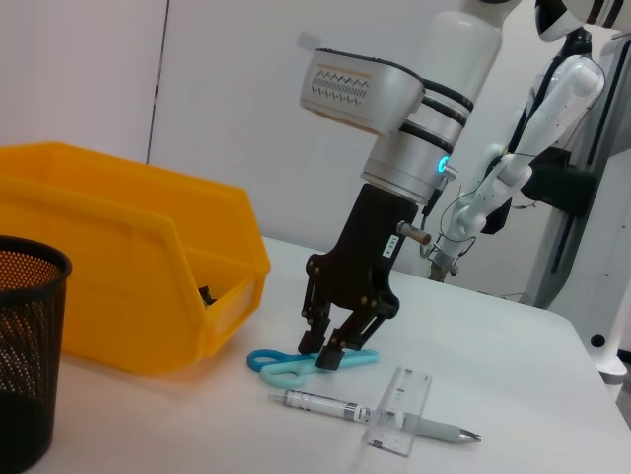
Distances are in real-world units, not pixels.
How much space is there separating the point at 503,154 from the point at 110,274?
5.862 ft

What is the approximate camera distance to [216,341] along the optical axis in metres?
0.41

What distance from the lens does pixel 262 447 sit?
1.202ft

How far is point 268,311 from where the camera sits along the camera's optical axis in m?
0.57

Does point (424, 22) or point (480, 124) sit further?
point (480, 124)

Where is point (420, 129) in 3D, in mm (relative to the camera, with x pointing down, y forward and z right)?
(-80, 437, 81)

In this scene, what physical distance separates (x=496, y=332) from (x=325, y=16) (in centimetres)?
44.2

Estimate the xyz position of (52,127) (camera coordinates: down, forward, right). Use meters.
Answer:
(-0.117, 0.633, -0.268)

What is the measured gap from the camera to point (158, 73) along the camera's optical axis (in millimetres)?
835

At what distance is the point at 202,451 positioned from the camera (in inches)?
13.84

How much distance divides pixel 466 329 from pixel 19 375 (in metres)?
0.46

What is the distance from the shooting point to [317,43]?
0.78m

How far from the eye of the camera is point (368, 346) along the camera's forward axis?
21.24 inches

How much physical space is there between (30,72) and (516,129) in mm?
1730

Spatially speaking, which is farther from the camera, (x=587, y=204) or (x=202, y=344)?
(x=587, y=204)

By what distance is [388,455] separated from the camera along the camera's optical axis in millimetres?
386

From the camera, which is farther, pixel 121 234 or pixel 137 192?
pixel 137 192
